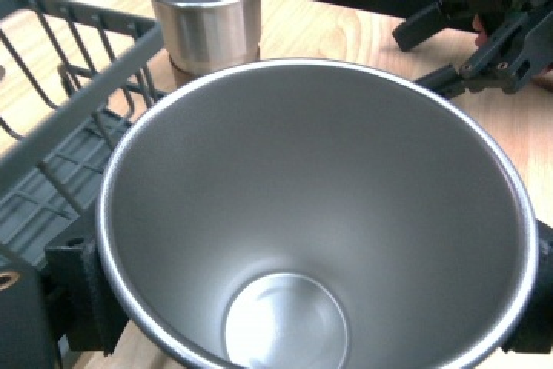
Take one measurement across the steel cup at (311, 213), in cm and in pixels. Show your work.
True size ~ 8.6 cm
Edge pixels: (97, 213), (532, 213)
Size in pixels = 532 - 97 = 435 px
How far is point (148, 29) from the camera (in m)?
0.143
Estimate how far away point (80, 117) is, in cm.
11.5
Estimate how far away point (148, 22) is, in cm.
14.1
